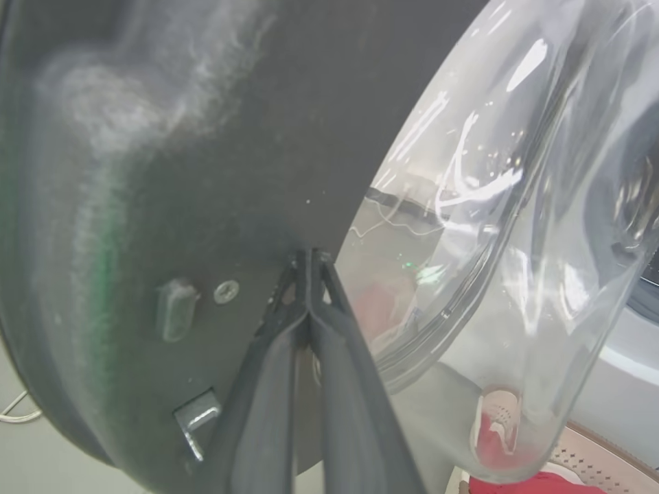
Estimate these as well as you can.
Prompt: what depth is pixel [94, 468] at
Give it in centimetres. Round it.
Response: 49 centimetres

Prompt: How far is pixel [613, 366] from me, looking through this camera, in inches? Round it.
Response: 18 inches

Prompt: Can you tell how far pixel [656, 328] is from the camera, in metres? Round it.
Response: 0.43 metres

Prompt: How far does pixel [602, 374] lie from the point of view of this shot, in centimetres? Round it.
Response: 48 centimetres

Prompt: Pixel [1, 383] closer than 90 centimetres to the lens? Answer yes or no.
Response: yes

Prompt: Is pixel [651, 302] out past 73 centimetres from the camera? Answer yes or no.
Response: no

